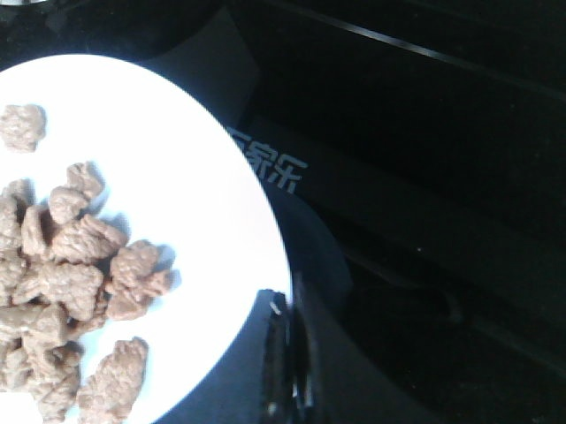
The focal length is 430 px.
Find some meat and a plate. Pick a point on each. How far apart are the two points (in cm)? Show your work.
Meat: at (107, 397), depth ≈ 14.0 cm
Plate: at (183, 189), depth ≈ 13.5 cm
Offset across the image ≈ 7.1 cm
Depth offset = 14.0 - 13.5 = 0.5 cm
Total distance = √(offset across the image² + depth offset²) = √(7.1² + 0.5²) = 7.1 cm
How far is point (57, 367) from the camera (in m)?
0.14
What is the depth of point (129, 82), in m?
0.13
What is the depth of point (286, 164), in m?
0.19
